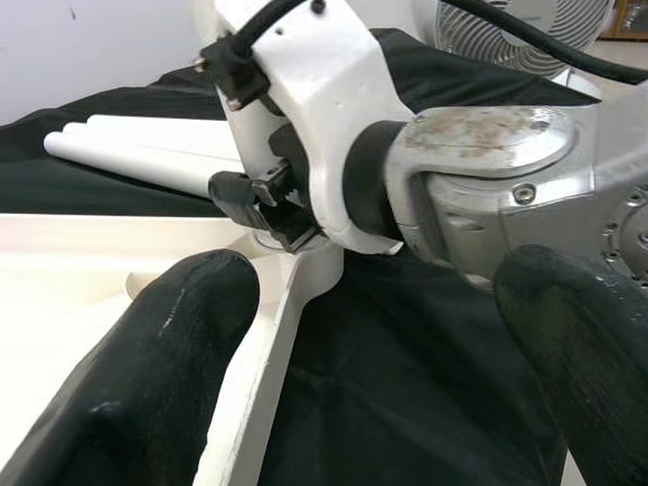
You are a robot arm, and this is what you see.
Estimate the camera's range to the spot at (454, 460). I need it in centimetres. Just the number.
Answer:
18.1
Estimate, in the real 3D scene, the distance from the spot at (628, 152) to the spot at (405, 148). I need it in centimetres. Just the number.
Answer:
6.5
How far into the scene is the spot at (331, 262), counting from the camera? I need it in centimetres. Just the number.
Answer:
25.6
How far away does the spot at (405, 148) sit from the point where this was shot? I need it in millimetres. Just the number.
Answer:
154
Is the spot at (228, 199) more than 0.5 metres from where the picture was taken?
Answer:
Nope.
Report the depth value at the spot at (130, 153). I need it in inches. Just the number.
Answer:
15.9
